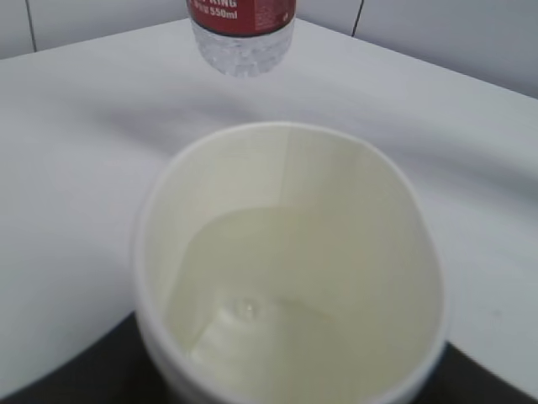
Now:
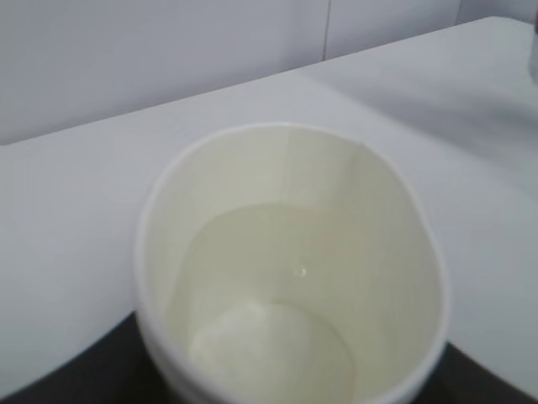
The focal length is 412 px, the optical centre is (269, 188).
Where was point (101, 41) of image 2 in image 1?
out of view
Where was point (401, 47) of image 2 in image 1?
[139, 36]
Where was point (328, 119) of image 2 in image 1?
[2, 127]
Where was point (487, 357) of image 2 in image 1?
out of view
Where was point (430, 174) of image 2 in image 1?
[111, 186]
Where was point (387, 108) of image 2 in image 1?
[92, 108]
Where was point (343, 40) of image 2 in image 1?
[59, 28]
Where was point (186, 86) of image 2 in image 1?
out of view
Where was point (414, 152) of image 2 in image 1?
[102, 160]
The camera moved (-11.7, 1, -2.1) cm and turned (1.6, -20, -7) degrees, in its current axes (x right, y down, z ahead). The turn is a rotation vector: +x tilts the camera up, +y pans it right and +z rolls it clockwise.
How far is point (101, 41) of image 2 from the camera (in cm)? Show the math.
In image 1: out of view, so can't triangulate
Estimated depth ≈ 29.9 cm
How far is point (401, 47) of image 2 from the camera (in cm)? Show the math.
In image 1: (139, 36)
Lens distortion: small
With the camera's turn undone = (139, 36) rotated by (-1.6, 20, 7) degrees = (305, 49)
Shift in x = 305 − 401 = -96 px
Pixels from centre = 305 − 269 = 36 px
Depth = (focal length × move right − pixels from centre × move ahead) / shift = (412 × (-11.7) − 36 × (-2.1)) / (-96) = (-4820.4 − (-75.6)) / (-96) = -4744.8 / (-96) = 49.4 cm
